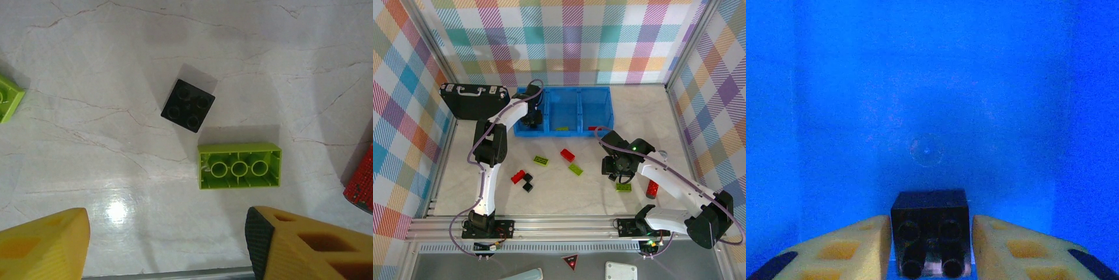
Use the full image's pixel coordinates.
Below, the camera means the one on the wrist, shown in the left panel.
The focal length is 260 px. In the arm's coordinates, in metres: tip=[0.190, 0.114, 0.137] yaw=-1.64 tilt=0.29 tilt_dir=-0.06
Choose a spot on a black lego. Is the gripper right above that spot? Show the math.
Black lego: at (188, 105)
Where the gripper would land: (167, 140)
Gap right in the picture ≈ 0.016 m
Gap up in the picture ≈ 0.032 m
Picture right, in the arm's axes = (cos(yaw), sin(yaw)) = (cos(-1.64), sin(-1.64)) = (-0.069, -0.998)
Picture up, in the arm's axes = (-sin(yaw), cos(yaw)) = (0.998, -0.069)
Move = gap right × picture right + gap up × picture up = 0.016 × (-0.069, -0.998) + 0.032 × (0.998, -0.069) = (0.031, -0.018) m
Goal = tip + move = (0.190, 0.114) + (0.031, -0.018) = (0.221, 0.096) m
Length of the move = √(0.031² + (-0.018)²) = 0.036 m
Lined up (within 0.02 m)? 0.036 ≥ 0.02, so no
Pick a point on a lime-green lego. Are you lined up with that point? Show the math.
Lime-green lego: at (239, 164)
Where the gripper would land: (167, 140)
Gap right in the picture ≈ 0.058 m
Gap up in the picture ≈ -0.018 m
Picture right, in the arm's axes = (cos(yaw), sin(yaw)) = (cos(-1.64), sin(-1.64)) = (-0.069, -0.998)
Picture up, in the arm's axes = (-sin(yaw), cos(yaw)) = (0.998, -0.069)
Move = gap right × picture right + gap up × picture up = 0.058 × (-0.069, -0.998) + (-0.018) × (0.998, -0.069) = (-0.022, -0.057) m
Goal = tip + move = (0.190, 0.114) + (-0.022, -0.057) = (0.168, 0.057) m
Length of the move = √((-0.022)² + (-0.057)²) = 0.061 m
Lined up (within 0.02 m)? 0.061 ≥ 0.02, so no
